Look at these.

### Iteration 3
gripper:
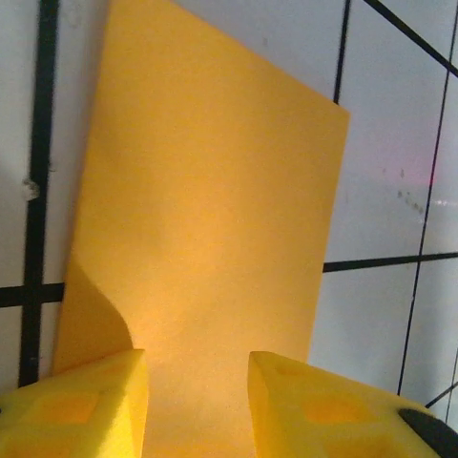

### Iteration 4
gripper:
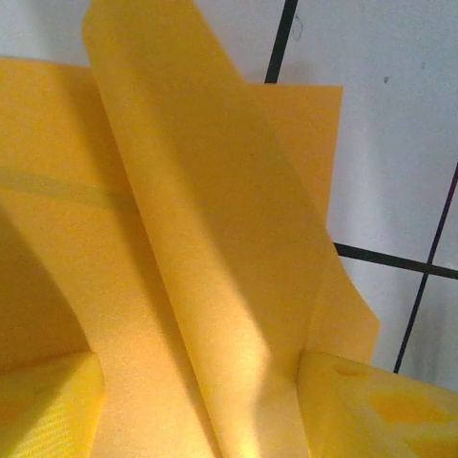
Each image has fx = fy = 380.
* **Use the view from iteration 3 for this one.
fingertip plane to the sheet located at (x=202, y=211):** 1 in
